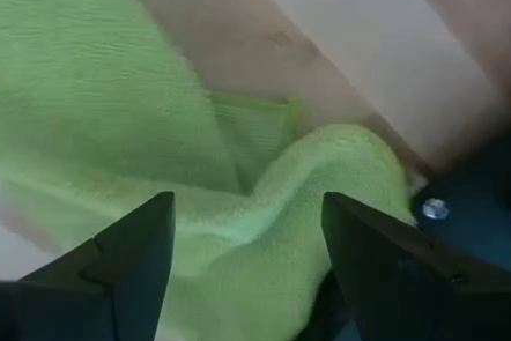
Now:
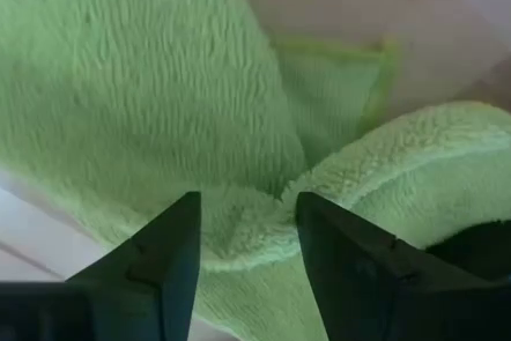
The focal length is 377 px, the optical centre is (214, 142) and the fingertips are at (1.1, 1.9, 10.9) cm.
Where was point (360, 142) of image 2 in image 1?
[282, 157]
